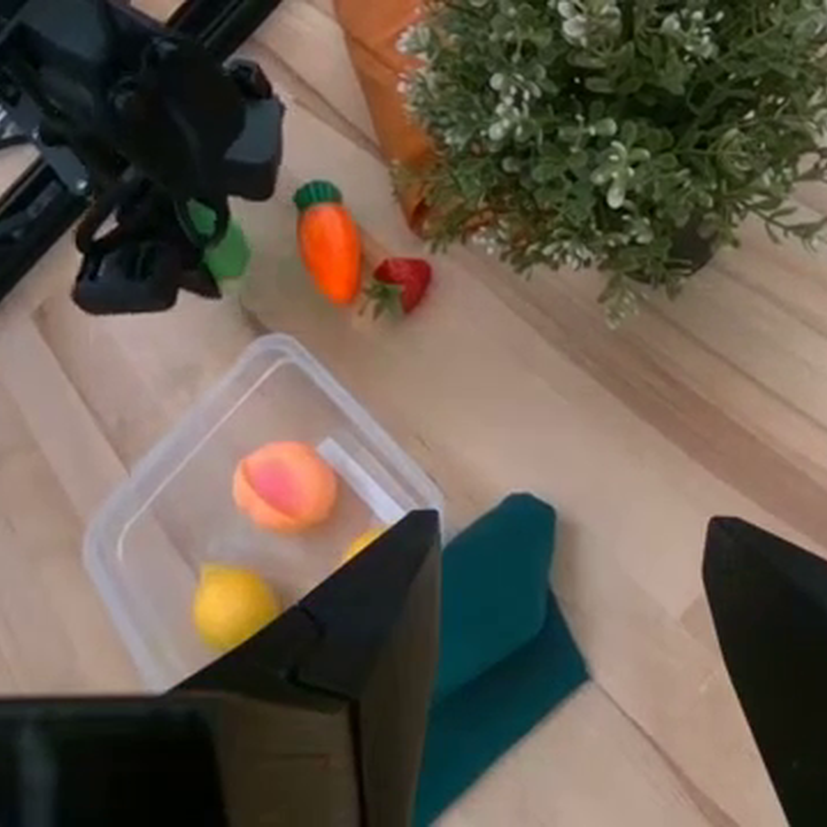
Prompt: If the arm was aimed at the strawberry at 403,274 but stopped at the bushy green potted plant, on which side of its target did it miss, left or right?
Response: right

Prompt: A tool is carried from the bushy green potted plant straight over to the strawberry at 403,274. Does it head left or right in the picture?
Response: left

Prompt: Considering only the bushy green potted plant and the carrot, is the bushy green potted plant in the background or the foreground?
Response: the foreground

